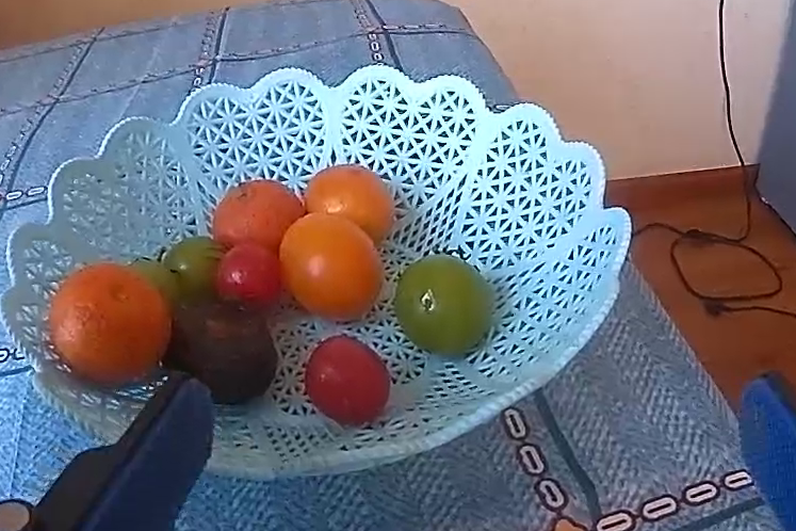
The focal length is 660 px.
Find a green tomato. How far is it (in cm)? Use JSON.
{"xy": [444, 308], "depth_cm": 21.7}
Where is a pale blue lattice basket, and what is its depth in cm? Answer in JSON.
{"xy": [491, 188], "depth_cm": 28.1}
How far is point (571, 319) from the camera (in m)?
0.195
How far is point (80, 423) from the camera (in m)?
0.134
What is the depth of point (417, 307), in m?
0.219
